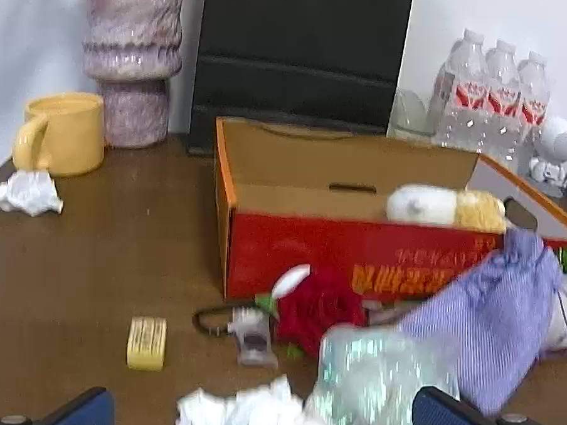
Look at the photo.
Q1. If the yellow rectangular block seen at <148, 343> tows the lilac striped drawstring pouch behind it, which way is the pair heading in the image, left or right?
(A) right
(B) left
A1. B

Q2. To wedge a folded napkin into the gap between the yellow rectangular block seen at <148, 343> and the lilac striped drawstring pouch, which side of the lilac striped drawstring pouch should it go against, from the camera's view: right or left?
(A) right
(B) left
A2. B

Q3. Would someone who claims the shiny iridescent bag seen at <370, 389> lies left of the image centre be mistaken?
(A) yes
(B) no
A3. A

